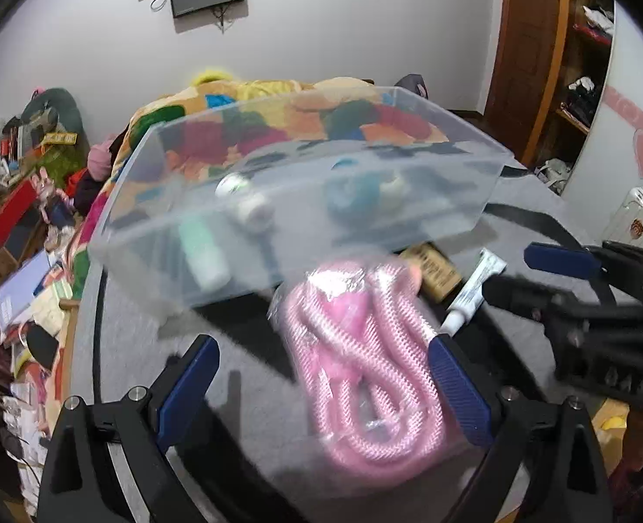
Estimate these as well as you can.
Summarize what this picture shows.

Black gripper jaws with blue pads are positioned around a bundle of pink cord in clear plastic, in front of a translucent bin on a gray surface in a cluttered room.

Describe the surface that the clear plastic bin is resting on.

It rests on a gray surface with black straps or bands across it.

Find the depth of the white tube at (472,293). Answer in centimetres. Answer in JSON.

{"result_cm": 14.0}

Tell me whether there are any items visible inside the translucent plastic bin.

Yes, several items can be seen through the sides of the bin.

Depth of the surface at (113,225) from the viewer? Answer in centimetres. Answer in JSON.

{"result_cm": 10.8}

